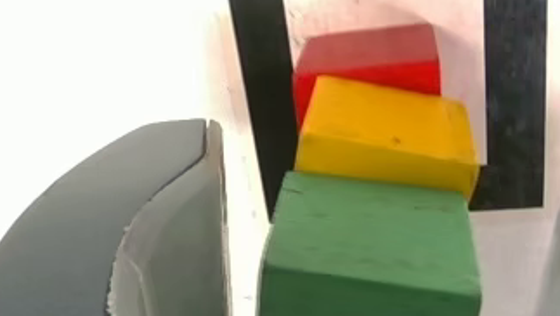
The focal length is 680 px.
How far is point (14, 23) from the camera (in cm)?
24.6
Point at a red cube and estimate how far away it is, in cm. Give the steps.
Location: (396, 56)
Opposite edges: (294, 85), (436, 52)
Size in the image = √((436 - 294)² + (85 - 52)²) = 146 px
Physical size ≈ 4.1 cm
Depth = focal length · physical size / size in the image = 680 · 4.1 / 146 = 19.1 cm
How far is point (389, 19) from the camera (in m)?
0.22
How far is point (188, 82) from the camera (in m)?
0.24
